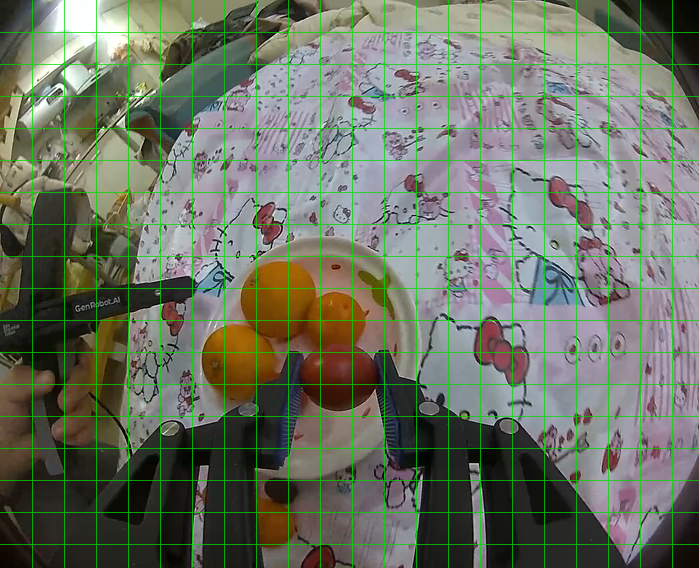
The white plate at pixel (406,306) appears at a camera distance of 18 cm.
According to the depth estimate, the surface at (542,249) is 16 cm from the camera.
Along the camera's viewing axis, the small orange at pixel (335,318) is 19 cm out.
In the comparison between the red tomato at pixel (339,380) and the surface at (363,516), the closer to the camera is the red tomato at pixel (339,380).
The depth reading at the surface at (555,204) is 17 cm.
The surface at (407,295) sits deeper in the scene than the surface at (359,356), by 7 cm.
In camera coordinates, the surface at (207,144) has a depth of 37 cm.
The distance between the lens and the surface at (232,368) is 18 cm.
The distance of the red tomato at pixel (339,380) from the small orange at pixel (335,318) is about 9 cm.
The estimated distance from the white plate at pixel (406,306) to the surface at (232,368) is 13 cm.
